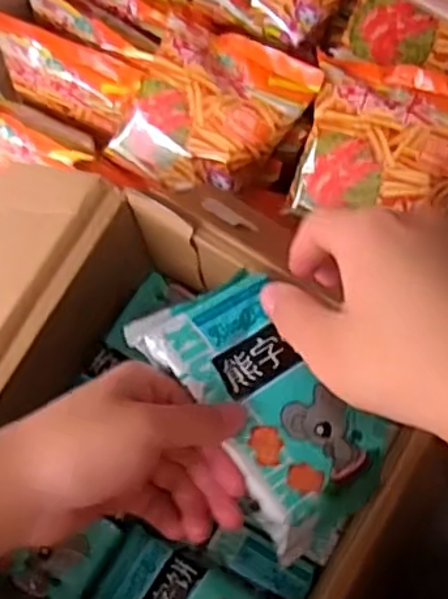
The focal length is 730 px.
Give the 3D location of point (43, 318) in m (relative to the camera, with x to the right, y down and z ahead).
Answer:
(-0.110, 0.013, 0.469)

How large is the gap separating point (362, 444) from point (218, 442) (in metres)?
0.08

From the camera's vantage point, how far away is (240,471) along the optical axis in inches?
14.92

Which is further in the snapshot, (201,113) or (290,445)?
(201,113)

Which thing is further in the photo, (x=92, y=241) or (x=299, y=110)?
(x=299, y=110)

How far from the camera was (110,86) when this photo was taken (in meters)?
0.65

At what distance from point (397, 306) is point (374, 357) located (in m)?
0.02

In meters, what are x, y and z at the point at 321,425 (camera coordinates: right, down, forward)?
(0.054, 0.070, 0.398)

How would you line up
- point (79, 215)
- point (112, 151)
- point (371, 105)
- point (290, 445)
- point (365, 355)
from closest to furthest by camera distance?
point (365, 355)
point (290, 445)
point (79, 215)
point (371, 105)
point (112, 151)

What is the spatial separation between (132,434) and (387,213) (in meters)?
0.16

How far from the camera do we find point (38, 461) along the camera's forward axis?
341 millimetres

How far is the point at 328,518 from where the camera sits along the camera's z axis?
40.5 centimetres

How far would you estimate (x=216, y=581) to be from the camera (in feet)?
1.66

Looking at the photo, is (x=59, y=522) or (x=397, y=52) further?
(x=397, y=52)

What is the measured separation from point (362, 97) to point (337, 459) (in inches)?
11.50

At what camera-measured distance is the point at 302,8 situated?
606 millimetres

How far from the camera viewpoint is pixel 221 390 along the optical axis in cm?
39.4

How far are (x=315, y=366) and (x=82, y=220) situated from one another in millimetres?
231

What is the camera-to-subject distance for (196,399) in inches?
15.38

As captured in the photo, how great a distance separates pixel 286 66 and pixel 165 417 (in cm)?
32.4

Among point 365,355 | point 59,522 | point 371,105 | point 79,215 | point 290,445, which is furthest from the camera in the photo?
point 371,105

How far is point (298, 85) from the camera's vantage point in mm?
578

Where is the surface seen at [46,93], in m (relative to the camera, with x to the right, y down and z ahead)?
(-0.149, -0.172, 0.678)
